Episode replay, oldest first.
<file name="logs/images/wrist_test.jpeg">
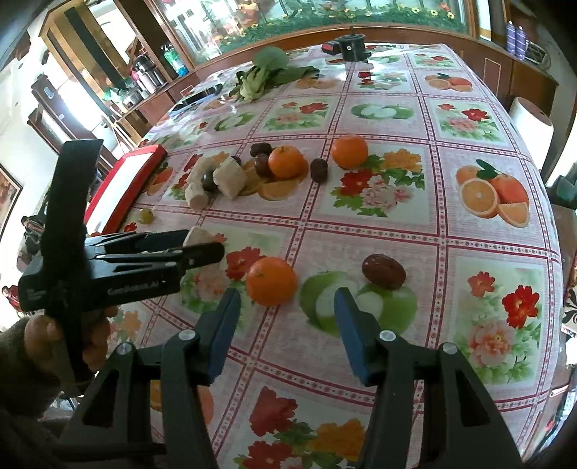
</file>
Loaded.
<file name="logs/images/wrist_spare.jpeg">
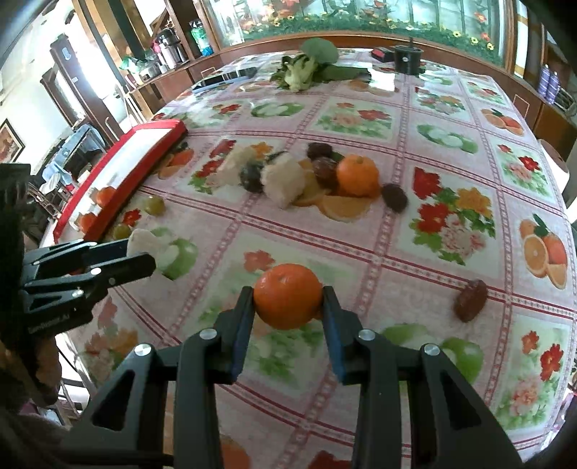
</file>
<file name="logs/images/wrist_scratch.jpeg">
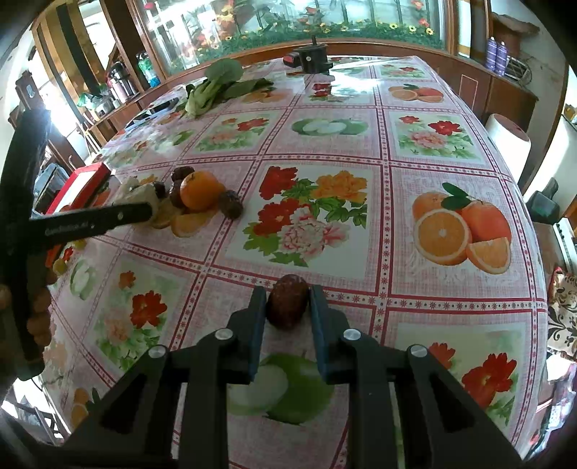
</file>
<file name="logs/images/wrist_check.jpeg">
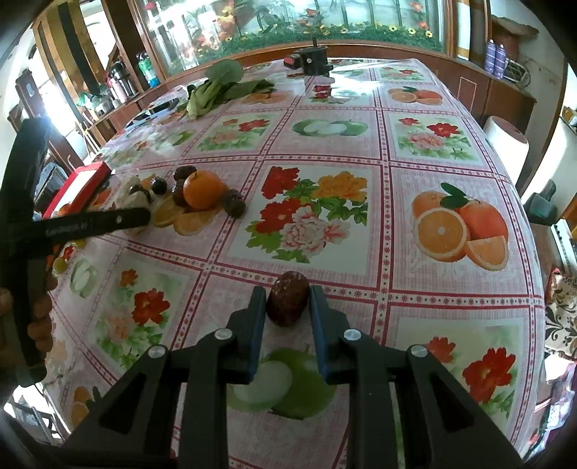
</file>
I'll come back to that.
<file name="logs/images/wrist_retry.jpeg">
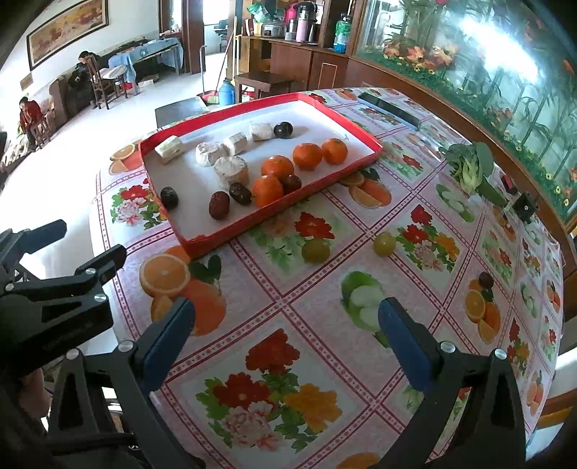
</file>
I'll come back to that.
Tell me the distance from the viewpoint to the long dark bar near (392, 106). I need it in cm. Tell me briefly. Approximately 43.2 centimetres.
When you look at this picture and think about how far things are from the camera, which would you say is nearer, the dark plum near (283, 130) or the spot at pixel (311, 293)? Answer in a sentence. Pretty sure it's the spot at pixel (311, 293).
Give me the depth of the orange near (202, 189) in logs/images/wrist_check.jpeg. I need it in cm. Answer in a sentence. It's roughly 17.0 centimetres from the lens.
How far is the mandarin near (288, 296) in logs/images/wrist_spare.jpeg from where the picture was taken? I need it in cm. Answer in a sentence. The depth is 9.8 centimetres.
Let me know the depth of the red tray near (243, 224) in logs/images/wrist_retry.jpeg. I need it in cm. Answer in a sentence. The depth is 18.7 centimetres.
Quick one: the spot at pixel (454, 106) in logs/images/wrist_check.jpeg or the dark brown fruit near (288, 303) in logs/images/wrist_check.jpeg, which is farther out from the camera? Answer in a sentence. The spot at pixel (454, 106) in logs/images/wrist_check.jpeg is the farther one.
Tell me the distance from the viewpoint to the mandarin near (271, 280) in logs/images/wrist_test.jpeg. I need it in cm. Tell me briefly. 14.6 centimetres, roughly.
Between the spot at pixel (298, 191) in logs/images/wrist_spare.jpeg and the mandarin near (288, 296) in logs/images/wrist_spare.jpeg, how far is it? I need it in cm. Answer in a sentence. The distance is about 10.3 centimetres.
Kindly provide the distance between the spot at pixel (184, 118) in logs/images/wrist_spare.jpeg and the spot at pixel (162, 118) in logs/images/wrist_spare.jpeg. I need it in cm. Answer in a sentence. I get 10.0 centimetres.
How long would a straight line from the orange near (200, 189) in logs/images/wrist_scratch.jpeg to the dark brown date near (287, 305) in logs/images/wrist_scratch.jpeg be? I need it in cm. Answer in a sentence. It's about 11.8 centimetres.
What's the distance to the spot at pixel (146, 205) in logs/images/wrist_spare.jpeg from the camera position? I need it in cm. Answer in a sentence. The depth is 21.5 centimetres.
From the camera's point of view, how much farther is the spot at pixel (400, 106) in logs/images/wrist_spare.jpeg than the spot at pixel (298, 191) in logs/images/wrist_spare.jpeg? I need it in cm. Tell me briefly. About 6.2 centimetres further away.
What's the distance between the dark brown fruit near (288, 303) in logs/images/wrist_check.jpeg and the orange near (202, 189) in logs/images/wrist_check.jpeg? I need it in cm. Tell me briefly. 11.8 centimetres
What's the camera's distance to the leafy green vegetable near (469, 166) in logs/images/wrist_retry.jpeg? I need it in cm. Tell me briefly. 29.1 centimetres or so.
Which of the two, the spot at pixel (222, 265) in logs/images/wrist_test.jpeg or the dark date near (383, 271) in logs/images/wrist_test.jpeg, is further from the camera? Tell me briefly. Looks like the spot at pixel (222, 265) in logs/images/wrist_test.jpeg.
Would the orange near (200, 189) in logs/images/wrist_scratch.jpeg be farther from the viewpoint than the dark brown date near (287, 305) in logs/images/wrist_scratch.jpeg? Yep
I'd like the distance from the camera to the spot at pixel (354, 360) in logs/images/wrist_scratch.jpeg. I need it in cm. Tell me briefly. Estimated at 6.5 centimetres.
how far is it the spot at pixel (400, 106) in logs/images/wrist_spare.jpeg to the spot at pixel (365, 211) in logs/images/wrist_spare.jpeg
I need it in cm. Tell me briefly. Looks like 20.1 centimetres.
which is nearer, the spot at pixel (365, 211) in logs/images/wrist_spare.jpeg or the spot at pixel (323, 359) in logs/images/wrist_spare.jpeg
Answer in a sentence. The spot at pixel (323, 359) in logs/images/wrist_spare.jpeg is closer.
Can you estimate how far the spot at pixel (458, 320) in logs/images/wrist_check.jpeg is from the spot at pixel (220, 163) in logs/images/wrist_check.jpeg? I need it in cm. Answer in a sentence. I get 24.9 centimetres.
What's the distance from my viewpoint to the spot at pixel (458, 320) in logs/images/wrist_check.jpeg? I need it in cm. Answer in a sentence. The spot at pixel (458, 320) in logs/images/wrist_check.jpeg sits about 9.3 centimetres away.
